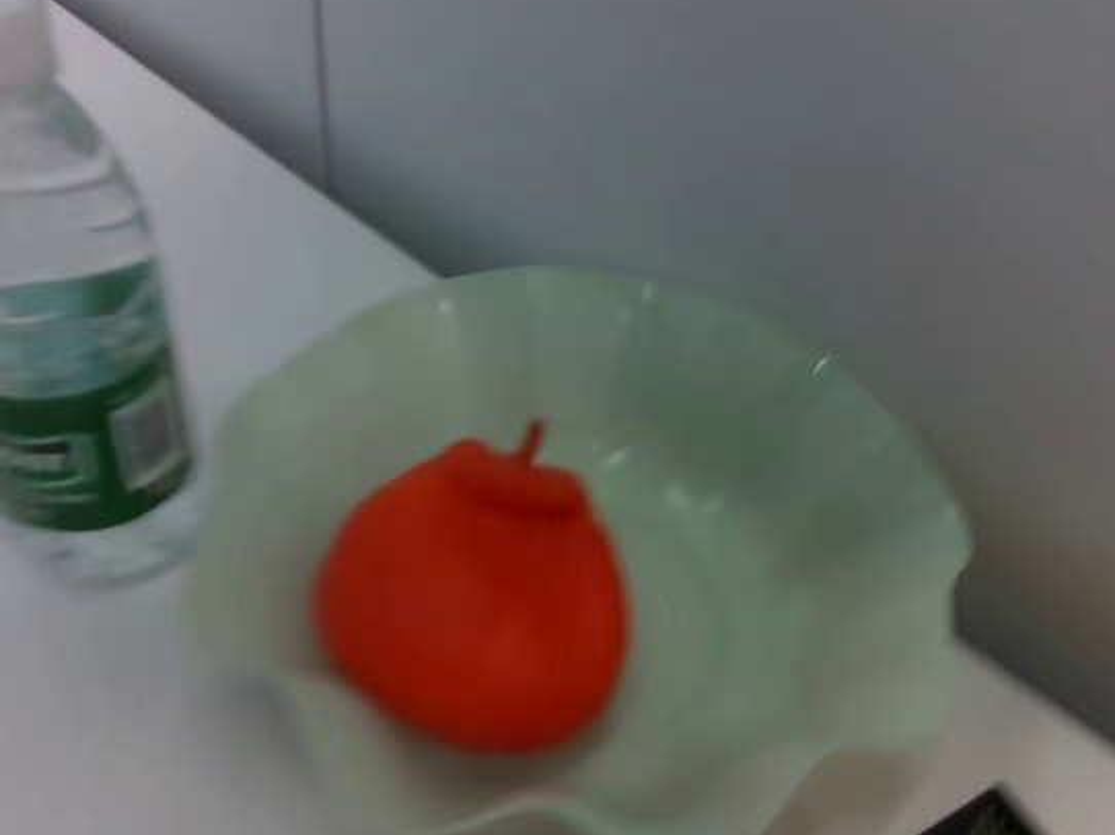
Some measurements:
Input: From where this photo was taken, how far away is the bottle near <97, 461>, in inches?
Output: 13.4 inches
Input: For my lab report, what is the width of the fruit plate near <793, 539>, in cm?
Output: 20.6 centimetres
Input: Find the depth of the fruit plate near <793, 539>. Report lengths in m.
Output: 0.410 metres
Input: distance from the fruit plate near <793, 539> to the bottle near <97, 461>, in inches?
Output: 8.2 inches
